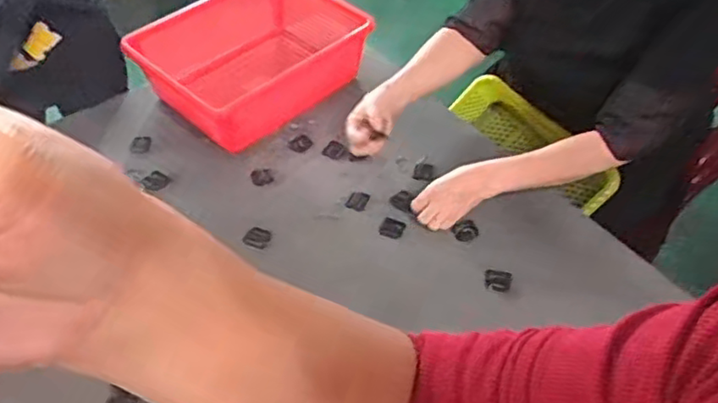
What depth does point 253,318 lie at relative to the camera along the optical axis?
0.744ft

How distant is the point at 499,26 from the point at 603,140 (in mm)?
373

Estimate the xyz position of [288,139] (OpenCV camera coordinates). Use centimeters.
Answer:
(-13.6, -12.0, 125.4)

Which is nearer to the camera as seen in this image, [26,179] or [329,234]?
[26,179]

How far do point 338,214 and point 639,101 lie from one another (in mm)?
557

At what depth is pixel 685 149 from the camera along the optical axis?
1.37m

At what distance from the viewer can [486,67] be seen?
4.585 feet

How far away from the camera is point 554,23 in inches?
51.68

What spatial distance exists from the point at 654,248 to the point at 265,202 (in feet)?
3.11

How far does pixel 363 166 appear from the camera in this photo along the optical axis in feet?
3.87

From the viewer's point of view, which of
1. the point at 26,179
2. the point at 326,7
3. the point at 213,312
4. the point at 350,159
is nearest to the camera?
the point at 26,179

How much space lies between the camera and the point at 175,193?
113.3 cm

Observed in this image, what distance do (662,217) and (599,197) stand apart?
1.069 feet

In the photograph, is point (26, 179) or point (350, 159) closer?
point (26, 179)

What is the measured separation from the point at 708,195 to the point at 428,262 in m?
0.76

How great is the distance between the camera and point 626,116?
1102 millimetres

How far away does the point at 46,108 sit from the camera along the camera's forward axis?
1261 mm

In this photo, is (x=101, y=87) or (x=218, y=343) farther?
(x=101, y=87)

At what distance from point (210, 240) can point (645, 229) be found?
4.754 ft

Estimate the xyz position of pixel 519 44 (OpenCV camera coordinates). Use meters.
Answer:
(0.335, -0.327, 1.355)

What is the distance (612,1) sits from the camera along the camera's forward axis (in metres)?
1.27

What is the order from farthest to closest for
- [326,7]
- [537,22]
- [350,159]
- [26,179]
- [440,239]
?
[326,7] → [537,22] → [350,159] → [440,239] → [26,179]

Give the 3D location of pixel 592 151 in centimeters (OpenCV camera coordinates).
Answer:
(39.3, -8.5, 109.4)
